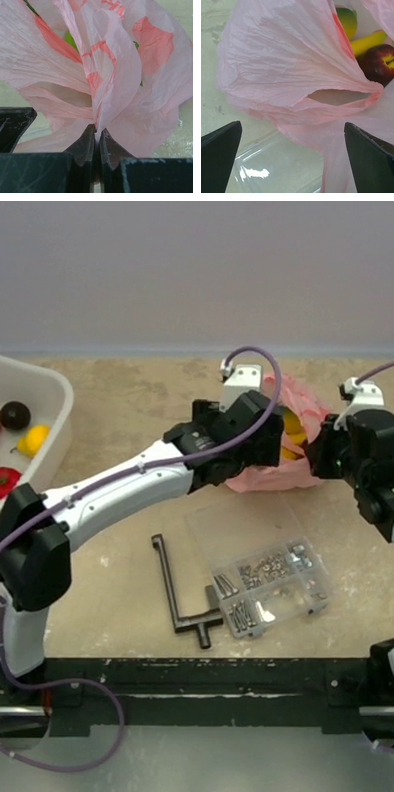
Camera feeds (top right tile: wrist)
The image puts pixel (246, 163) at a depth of 12.0 inches.
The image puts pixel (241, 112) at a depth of 12.3 inches.
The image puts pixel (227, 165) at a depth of 4.8 inches.
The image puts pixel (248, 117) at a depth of 12.3 inches.
